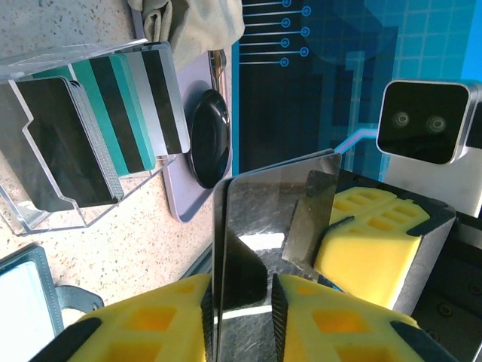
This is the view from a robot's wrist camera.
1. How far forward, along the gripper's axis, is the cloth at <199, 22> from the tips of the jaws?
Still 31.4 centimetres.
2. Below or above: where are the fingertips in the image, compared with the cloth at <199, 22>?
The fingertips appear below the cloth at <199, 22> in the image.
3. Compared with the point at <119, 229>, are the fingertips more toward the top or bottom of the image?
The fingertips are closer to the bottom edge than the point at <119, 229>.
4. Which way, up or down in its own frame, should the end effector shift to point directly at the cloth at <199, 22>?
Move the gripper up.
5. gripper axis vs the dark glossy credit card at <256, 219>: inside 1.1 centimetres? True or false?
False.
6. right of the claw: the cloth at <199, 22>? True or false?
False.
